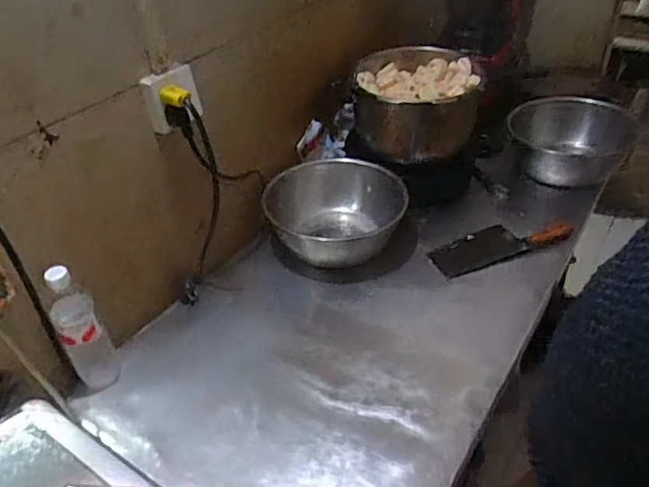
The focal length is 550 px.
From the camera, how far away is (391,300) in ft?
3.50

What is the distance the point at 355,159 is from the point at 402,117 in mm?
168

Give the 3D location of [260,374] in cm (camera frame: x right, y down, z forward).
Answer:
(-10.9, 22.3, 93.2)

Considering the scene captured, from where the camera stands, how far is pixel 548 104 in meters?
1.38

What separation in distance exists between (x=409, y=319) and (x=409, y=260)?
0.17m

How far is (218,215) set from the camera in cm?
116.4

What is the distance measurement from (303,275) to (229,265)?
0.517 ft

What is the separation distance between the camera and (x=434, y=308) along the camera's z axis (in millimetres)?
1052

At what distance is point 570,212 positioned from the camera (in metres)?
1.21

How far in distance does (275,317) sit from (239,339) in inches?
3.39

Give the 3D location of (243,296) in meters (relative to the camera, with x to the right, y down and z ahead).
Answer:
(-0.159, 0.105, 1.080)

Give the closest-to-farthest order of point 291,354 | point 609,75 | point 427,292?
point 291,354
point 427,292
point 609,75

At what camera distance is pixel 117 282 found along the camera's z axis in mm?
983

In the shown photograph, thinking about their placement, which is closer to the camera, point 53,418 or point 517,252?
point 53,418

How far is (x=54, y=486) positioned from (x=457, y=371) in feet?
2.02

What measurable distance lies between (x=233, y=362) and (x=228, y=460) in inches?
7.00

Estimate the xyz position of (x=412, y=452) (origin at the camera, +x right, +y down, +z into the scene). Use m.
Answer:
(0.129, 0.306, 0.802)

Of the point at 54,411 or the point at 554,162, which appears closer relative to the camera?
the point at 54,411

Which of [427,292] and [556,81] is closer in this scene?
[427,292]

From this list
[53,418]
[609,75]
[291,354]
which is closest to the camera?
[53,418]

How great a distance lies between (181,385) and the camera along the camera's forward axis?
0.93 meters

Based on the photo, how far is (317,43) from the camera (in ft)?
4.06

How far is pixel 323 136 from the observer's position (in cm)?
130.7
